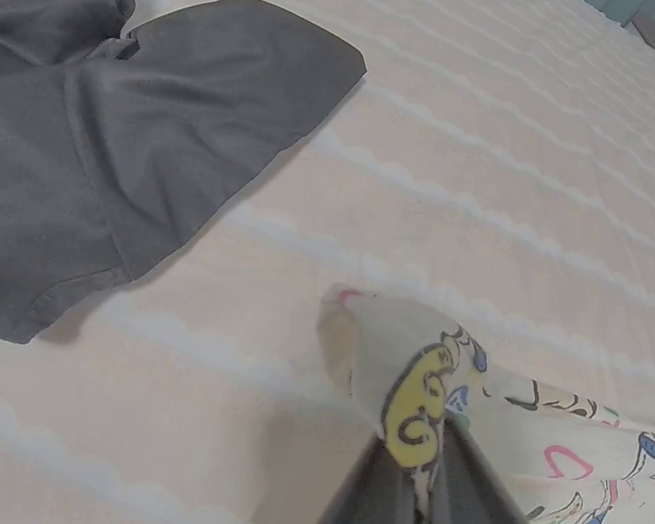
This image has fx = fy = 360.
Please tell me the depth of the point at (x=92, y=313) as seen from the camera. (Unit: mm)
Around 176 millimeters.
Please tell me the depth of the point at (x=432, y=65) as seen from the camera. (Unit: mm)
Around 319 millimeters.
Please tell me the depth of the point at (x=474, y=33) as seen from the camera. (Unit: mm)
Around 375 millimeters.
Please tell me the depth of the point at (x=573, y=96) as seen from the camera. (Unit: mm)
Around 377 millimeters.
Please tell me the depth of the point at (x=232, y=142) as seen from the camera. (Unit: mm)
Around 203 millimeters.
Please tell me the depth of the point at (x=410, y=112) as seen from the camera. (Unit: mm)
Around 281 millimeters.
